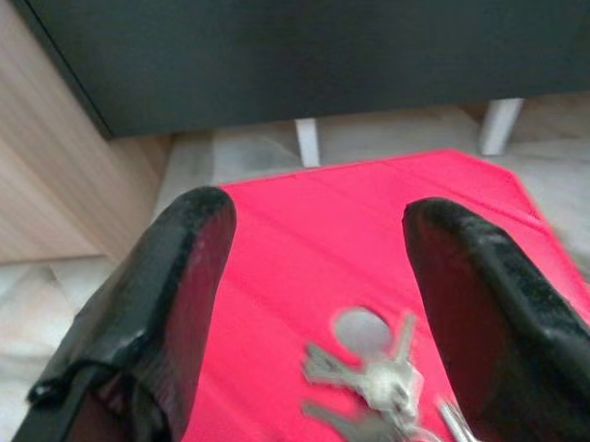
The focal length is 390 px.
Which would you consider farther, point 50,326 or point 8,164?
point 50,326

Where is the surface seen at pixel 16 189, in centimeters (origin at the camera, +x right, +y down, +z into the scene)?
(-38.7, -4.4, 54.4)

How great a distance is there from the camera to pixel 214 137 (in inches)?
41.97

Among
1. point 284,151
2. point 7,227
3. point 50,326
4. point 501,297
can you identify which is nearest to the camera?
point 501,297

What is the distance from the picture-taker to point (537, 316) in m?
0.06

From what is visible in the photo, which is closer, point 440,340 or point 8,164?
point 440,340

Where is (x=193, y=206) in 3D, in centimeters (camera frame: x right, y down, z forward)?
(-2.1, -0.3, 8.0)

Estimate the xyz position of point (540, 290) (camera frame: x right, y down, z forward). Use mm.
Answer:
(38, 11, 60)

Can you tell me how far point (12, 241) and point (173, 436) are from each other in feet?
2.41

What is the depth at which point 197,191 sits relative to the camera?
0.09 metres

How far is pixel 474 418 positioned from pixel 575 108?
3.513 ft

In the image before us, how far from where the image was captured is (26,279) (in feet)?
2.73

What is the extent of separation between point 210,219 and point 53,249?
2.312 ft

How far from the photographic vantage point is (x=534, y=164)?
0.82 meters

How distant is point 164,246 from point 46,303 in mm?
882

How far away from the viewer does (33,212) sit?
1.914 ft

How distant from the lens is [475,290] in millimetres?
67

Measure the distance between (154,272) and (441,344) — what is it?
0.198 feet

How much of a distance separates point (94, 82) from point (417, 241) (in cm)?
64.4

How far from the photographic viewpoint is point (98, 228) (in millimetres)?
664

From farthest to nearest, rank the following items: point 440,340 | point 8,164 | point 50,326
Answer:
point 50,326 > point 8,164 > point 440,340

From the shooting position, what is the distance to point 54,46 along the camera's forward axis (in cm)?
54.7

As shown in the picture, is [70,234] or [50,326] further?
[50,326]
